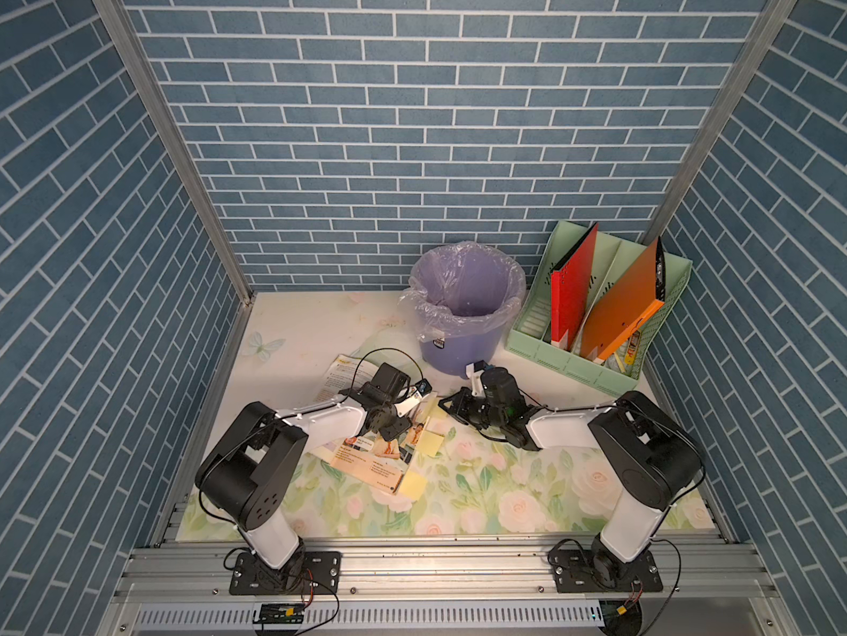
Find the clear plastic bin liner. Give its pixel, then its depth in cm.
(456, 287), 102.3 cm
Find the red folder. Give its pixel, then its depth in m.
(572, 279), 0.904 m
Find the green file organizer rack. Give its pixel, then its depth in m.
(592, 307), 1.149 m
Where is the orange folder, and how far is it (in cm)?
(638, 289), 79.8 cm
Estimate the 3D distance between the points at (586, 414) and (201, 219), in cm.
101.3
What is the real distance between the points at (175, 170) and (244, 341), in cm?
45.7
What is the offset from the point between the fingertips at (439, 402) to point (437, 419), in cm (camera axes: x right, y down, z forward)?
-0.4, 4.0, -0.3
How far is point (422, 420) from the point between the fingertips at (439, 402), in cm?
6.0
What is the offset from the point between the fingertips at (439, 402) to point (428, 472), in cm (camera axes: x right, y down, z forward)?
-2.8, 14.5, -5.5
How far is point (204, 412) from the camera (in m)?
1.025
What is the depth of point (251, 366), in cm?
107.1
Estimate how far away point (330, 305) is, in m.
1.202
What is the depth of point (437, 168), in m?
0.955
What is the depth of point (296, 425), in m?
0.509
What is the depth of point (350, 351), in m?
1.109
